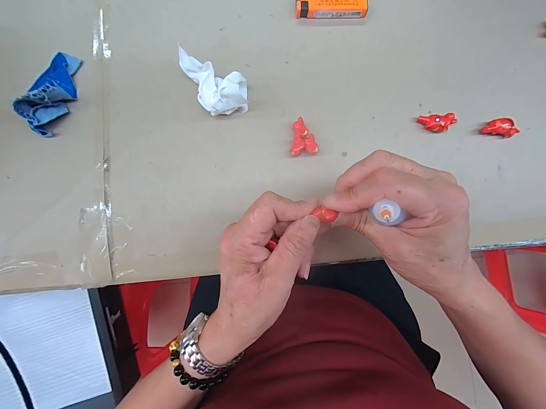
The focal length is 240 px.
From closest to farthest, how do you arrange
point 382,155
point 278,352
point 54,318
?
point 382,155 < point 278,352 < point 54,318

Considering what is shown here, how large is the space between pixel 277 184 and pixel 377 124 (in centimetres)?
13.2

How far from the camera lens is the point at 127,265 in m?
0.257

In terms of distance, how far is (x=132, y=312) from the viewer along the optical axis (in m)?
0.534

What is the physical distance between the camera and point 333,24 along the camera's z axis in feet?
0.929

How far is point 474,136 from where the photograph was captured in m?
0.270

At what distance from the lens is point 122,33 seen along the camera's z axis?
0.270 metres

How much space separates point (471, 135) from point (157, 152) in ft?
1.136

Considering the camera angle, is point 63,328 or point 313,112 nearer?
point 313,112

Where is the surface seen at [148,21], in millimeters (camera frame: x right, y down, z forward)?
(-139, -204, 271)

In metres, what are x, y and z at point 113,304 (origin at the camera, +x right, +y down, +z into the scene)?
(-0.297, 0.187, 0.454)

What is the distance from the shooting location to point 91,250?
0.252 meters

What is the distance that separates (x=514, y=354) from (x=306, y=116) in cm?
27.4

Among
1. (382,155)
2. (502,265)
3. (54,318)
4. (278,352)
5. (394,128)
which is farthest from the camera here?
(502,265)

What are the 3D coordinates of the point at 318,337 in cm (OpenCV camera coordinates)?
(4.9, 14.4, 26.3)

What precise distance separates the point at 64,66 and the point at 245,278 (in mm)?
307

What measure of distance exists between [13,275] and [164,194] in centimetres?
17.1

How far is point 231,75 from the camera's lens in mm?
240

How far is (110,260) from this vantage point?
0.254 m

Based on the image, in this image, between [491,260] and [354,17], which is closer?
[354,17]

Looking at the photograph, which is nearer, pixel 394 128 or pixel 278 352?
pixel 278 352

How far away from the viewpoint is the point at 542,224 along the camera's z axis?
0.895 ft

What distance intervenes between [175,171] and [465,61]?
0.357m
